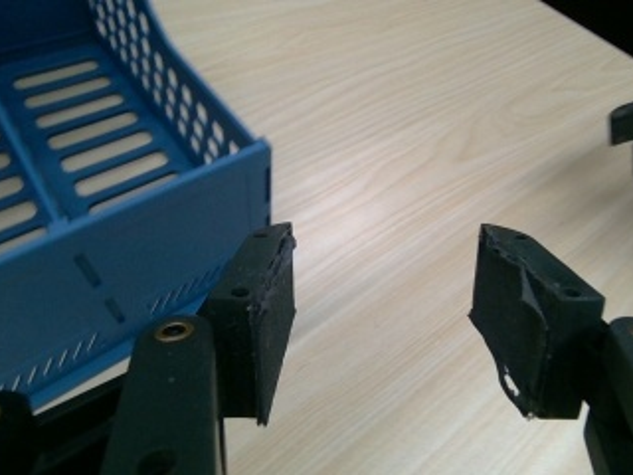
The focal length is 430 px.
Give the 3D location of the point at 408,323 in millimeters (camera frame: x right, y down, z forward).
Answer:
(53, 50, 245)

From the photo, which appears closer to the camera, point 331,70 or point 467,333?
point 467,333

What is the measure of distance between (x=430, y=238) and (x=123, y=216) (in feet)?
0.618

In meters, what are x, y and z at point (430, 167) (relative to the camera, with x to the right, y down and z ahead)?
(0.086, -0.053, 0.320)

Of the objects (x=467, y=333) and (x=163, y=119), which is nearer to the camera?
(x=467, y=333)

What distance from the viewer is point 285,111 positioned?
0.342m

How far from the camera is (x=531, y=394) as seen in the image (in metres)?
0.076

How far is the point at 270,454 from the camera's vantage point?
0.202 m

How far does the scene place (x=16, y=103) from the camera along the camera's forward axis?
315 mm

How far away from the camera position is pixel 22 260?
0.149 m

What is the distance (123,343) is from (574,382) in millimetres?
205

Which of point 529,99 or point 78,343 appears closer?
point 78,343

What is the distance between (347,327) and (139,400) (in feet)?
0.623

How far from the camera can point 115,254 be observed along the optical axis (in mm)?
174

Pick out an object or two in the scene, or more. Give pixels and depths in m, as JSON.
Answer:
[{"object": "blue rack", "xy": [80, 228], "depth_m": 0.155}]

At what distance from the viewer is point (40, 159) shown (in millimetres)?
290

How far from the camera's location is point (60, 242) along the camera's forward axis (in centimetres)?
15.4

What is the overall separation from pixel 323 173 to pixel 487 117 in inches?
6.47
